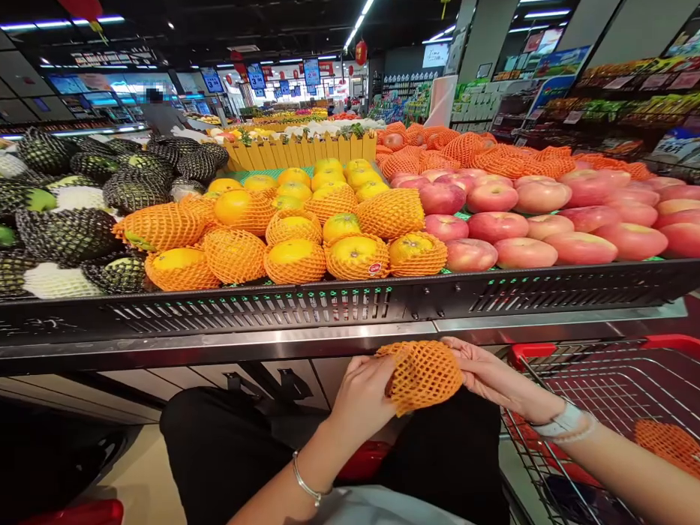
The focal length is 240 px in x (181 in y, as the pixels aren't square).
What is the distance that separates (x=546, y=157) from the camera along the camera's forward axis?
2.199 ft

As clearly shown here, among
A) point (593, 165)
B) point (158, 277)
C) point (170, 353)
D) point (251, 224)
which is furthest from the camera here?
point (170, 353)

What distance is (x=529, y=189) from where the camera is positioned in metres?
0.470

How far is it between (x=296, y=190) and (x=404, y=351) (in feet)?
1.418

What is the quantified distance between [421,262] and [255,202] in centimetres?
26.7

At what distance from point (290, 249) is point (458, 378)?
0.973 feet

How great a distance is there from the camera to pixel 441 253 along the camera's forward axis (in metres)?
0.321

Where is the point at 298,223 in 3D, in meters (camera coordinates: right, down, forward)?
(-0.079, -0.078, 0.351)

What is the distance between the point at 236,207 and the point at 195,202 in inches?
3.89

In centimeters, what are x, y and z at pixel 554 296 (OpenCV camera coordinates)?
(33.6, 7.4, 41.4)

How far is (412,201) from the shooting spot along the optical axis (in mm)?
308

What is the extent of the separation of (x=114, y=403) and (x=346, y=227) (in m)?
1.091

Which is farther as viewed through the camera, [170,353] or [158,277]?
[170,353]

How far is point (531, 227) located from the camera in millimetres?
439

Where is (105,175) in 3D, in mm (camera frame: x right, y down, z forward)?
(-491, -232, 443)

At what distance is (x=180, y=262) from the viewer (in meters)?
0.302

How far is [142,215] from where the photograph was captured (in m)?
0.303

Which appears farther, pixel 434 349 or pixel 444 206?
pixel 444 206

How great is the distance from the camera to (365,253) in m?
0.306

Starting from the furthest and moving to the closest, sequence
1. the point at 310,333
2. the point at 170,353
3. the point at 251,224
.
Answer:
the point at 170,353 > the point at 310,333 > the point at 251,224

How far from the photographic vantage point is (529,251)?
0.356 m

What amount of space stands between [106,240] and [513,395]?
1.973ft
